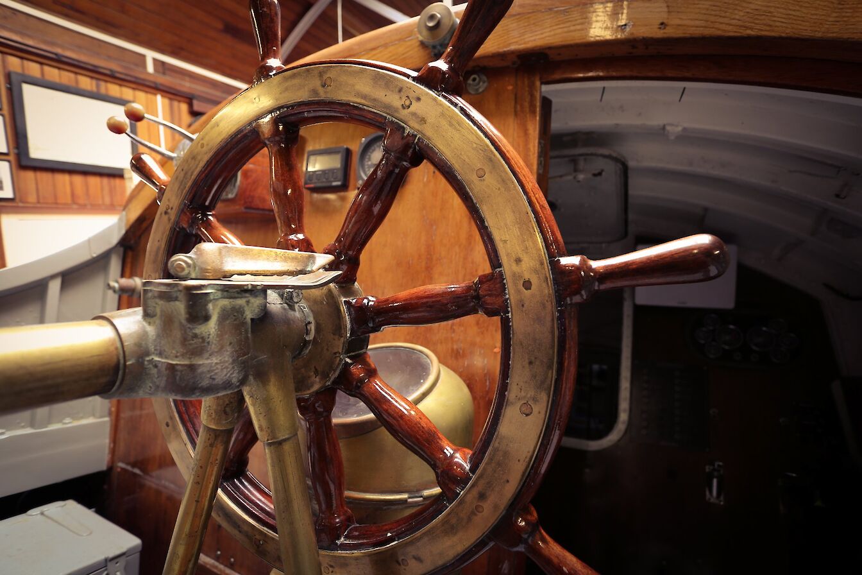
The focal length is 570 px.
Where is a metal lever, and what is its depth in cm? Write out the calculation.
Position in the image: (244, 263)
Edges: (168, 263), (333, 260)
Apparent size = √((333 − 168)² + (263 − 260)²) = 165 px
Physical size ≈ 15.1 cm
Depth = focal length × physical size ÷ apparent size = 570 × 15.1 ÷ 165 = 52.2 cm
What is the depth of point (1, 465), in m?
1.25
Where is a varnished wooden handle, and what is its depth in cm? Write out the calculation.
Position in the image: (644, 266)
Edges: (558, 282), (726, 253)
Apparent size = √((726 − 558)² + (282 − 253)²) = 170 px
Physical size ≈ 15.0 cm
Depth = focal length × physical size ÷ apparent size = 570 × 15.0 ÷ 170 = 50.3 cm
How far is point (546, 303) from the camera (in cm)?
54.2
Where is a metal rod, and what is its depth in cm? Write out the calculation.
Position in the image: (152, 147)
Edges: (126, 133), (176, 158)
Apparent size = √((176 − 126)² + (158 − 133)²) = 56 px
Physical size ≈ 8.9 cm
Depth = focal length × physical size ÷ apparent size = 570 × 8.9 ÷ 56 = 90.6 cm
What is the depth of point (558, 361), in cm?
54.2
